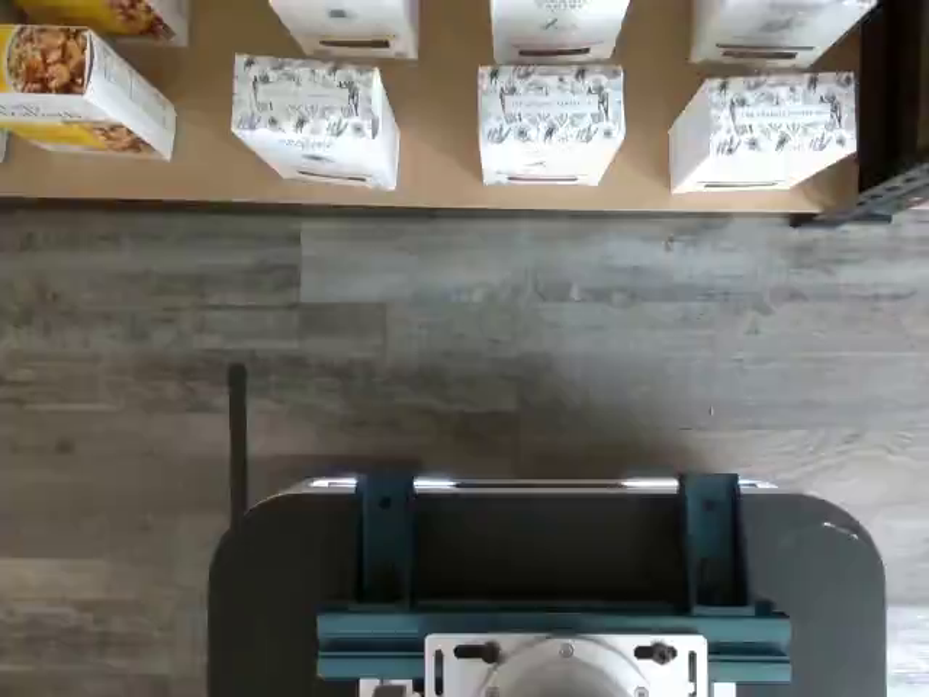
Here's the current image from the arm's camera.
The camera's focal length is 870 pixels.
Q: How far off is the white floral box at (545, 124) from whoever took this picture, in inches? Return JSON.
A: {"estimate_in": 28.6}
